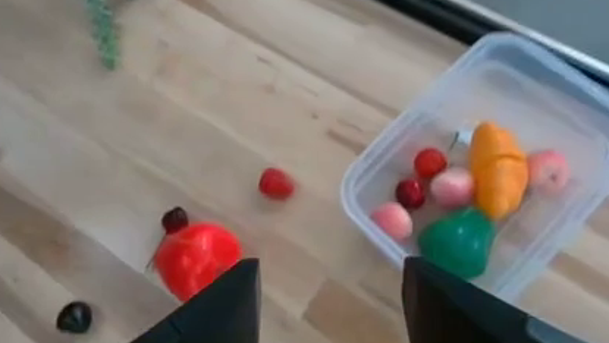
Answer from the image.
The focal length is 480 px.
sensor-to-point x=474, y=169 distance: 354mm
depth reading for point x=458, y=15: 423mm
farther from viewpoint point x=234, y=233 vs point x=471, y=301: point x=234, y=233
camera range to the tupperware at x=559, y=90: 323mm
